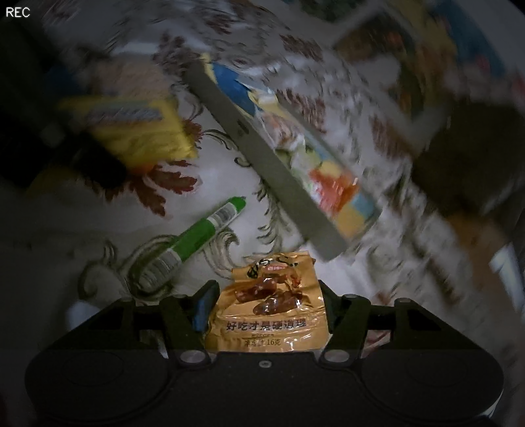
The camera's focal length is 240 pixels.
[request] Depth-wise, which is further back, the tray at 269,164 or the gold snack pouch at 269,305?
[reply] The tray, by depth.
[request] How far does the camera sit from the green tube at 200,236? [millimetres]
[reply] Roughly 181 mm from the viewpoint.
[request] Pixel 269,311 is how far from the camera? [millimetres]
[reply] That's 118 mm.
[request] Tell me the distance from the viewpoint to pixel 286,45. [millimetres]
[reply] The depth is 590 mm.
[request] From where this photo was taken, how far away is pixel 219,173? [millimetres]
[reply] 249 mm.
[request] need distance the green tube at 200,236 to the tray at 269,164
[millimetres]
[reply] The distance is about 133 mm.
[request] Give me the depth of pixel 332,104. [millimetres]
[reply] Pixel 332,104 sits about 614 mm away.
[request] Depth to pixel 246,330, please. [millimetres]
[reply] Roughly 110 mm from the viewpoint.
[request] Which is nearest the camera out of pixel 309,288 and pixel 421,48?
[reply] That would be pixel 309,288.
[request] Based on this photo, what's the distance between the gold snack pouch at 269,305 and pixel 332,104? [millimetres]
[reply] Straight line: 653 mm.
